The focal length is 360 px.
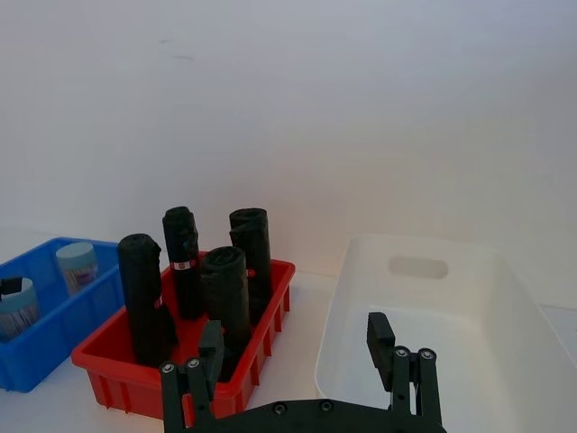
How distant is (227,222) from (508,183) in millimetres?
442

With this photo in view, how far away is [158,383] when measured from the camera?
1.044ft

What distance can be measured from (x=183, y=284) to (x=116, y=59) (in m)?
0.390

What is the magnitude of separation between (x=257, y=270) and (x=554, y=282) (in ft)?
1.430

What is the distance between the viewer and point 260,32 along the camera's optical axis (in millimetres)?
502

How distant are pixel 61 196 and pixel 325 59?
0.595 meters

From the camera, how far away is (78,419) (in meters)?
0.366

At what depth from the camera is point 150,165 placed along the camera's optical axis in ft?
2.096

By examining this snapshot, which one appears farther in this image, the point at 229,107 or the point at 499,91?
the point at 229,107

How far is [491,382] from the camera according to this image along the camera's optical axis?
394 millimetres

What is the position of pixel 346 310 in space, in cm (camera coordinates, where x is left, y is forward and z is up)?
(-8.2, 48.7, -12.9)

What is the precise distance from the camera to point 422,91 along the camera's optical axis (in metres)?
0.471

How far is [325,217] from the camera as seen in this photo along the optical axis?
22.90 inches

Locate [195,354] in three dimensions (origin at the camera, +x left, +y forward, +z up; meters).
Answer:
(0.117, 0.450, -0.176)

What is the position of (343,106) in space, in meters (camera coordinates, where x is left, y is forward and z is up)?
(-0.081, 0.507, 0.157)

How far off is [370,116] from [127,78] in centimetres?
40.2

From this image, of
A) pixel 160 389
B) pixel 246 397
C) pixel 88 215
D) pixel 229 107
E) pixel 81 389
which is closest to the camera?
pixel 160 389

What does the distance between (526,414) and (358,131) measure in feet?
1.249

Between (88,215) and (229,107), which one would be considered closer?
(229,107)

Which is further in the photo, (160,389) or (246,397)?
(246,397)

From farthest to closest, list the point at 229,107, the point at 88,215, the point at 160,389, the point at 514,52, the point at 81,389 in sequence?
the point at 88,215, the point at 229,107, the point at 514,52, the point at 81,389, the point at 160,389

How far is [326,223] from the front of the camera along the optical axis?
585 mm

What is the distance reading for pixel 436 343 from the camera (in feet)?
1.494
